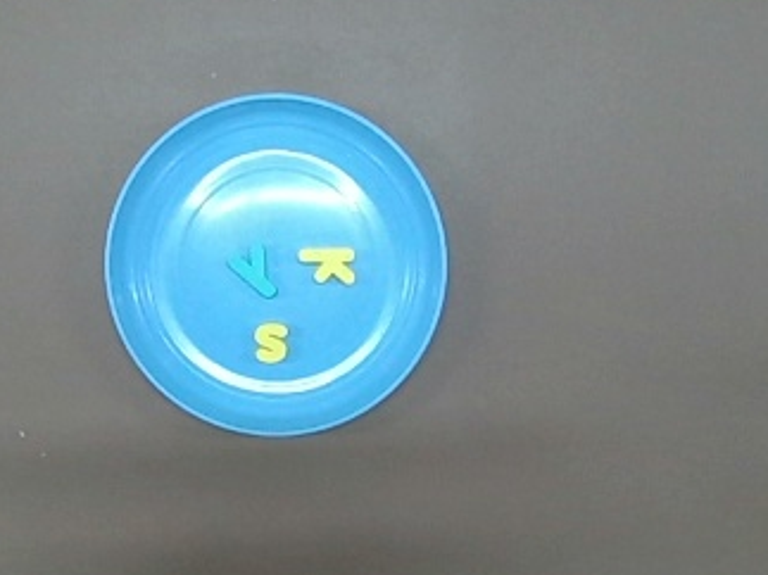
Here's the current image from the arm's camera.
Is the blue plate's width under 9.4 centimetres? (yes/no)
no

the depth at the blue plate in cm? Roughly is fine. Spell it out.
fifty-five centimetres

